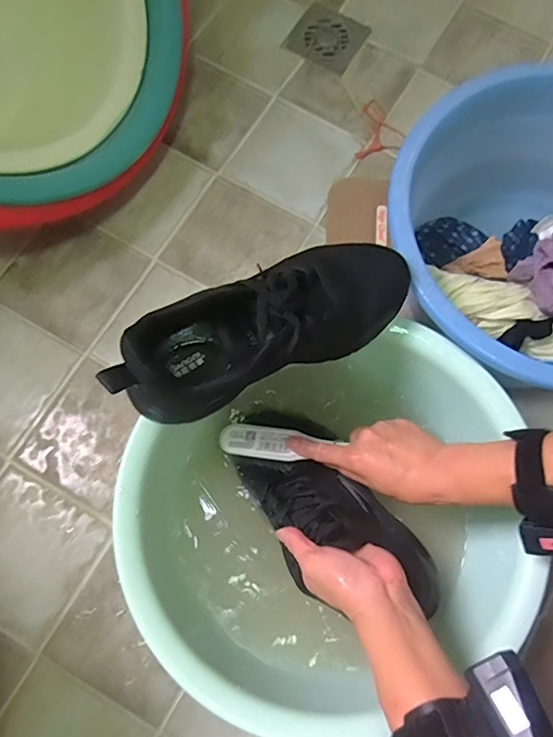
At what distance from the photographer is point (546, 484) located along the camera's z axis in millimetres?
365

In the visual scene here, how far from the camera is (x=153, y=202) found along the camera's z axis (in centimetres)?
72.4

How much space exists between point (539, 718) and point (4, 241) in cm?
75.1

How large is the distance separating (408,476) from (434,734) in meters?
0.197

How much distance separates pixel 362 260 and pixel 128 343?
229 millimetres

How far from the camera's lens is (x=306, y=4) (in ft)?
2.774

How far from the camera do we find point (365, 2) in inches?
33.16

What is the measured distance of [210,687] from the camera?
1.365 feet

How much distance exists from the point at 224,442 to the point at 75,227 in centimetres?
36.7

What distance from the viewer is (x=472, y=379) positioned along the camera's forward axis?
0.512 m

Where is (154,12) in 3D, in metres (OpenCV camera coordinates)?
(-0.144, -0.421, 0.680)

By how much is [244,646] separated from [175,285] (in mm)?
431

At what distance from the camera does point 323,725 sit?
0.408m

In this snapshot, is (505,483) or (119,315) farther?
(119,315)

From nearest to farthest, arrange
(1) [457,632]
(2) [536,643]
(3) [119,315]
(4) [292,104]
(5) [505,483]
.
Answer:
(5) [505,483] < (1) [457,632] < (2) [536,643] < (3) [119,315] < (4) [292,104]

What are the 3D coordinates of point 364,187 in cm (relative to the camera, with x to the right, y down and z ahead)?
(12.0, -24.0, 73.0)

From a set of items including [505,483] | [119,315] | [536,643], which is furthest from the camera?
[119,315]

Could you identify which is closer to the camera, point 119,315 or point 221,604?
point 221,604

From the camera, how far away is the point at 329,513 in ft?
1.558

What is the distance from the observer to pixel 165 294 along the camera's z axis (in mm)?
672

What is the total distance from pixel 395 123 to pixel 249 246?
0.285 metres

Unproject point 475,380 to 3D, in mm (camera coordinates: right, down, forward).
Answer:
(196, 13, 511)
